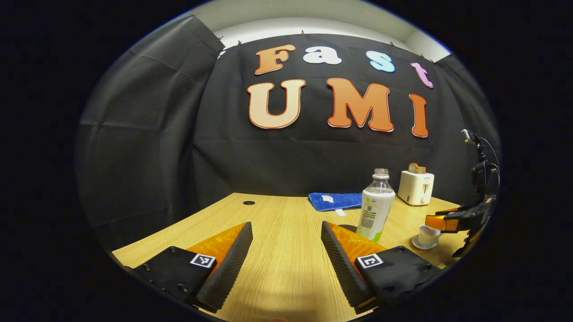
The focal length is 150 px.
the point at [311, 225] distance from lens ... 384mm
depth reading for the point at [353, 219] ... 383mm
closer: the point at [288, 255] or the point at [304, 99] ... the point at [288, 255]
the point at [313, 80] range from camera ... 609mm
the point at [391, 131] z distance from camera ... 567mm
